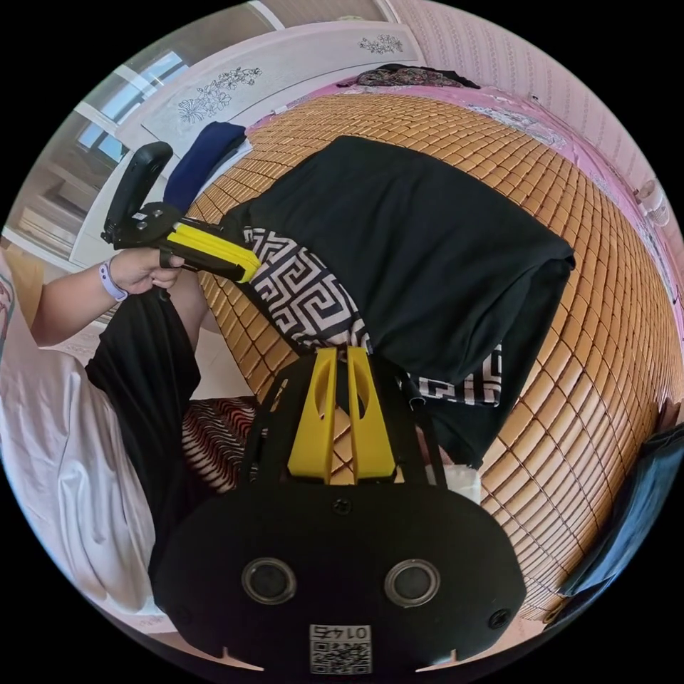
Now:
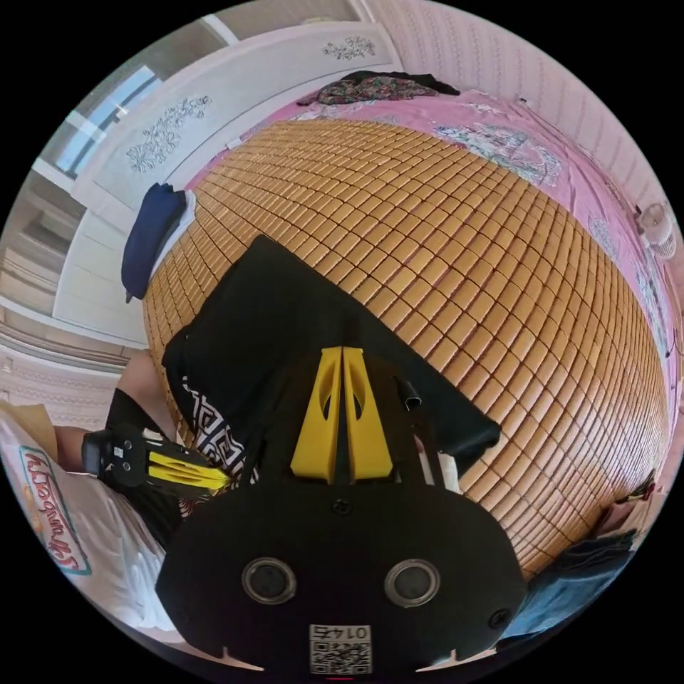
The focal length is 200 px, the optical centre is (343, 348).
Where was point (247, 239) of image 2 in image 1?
[321, 146]
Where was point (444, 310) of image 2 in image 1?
[501, 183]
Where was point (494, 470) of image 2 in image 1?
[580, 296]
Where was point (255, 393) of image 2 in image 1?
[345, 217]
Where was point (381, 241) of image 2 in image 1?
[445, 147]
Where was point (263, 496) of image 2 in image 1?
on the gripper
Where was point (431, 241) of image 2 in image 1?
[480, 152]
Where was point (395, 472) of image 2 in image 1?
on the gripper
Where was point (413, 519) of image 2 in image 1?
on the gripper
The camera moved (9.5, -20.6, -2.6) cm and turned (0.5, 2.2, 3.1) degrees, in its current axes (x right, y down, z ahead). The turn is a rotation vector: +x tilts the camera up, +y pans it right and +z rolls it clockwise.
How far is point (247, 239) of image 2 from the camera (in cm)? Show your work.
In image 1: (321, 146)
Lens distortion: too large to triangulate
Depth ~ 30.3 cm
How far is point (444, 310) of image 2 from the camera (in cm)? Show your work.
In image 1: (501, 183)
Lens distortion: too large to triangulate
Depth ~ 20.8 cm
